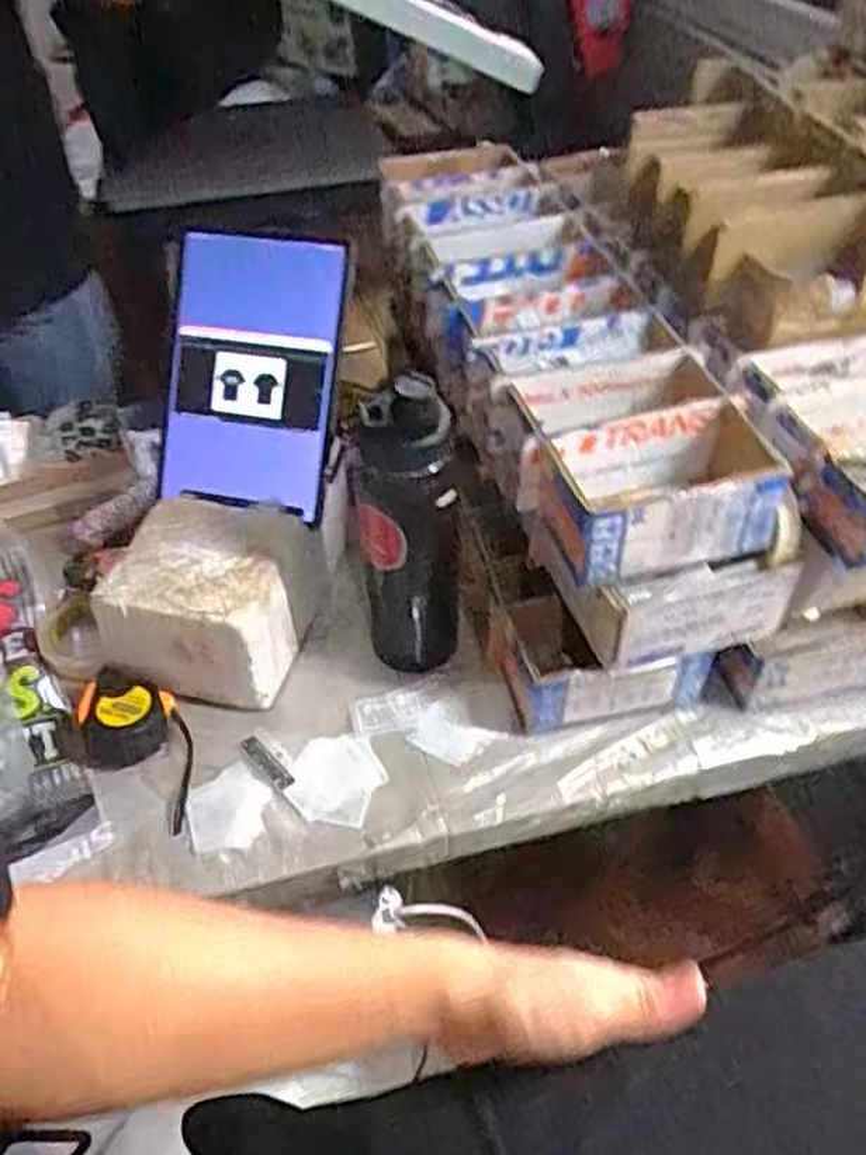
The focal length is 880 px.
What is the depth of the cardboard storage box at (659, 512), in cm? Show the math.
Edges: (541, 519), (787, 466)
Actual span ≈ 18.6 cm
Span in pixels = √((787 − 541)² + (519 − 466)²) = 252 px
Depth = focal length × actual span ÷ span in pixels = 880 × 18.6 ÷ 252 = 65.0 cm
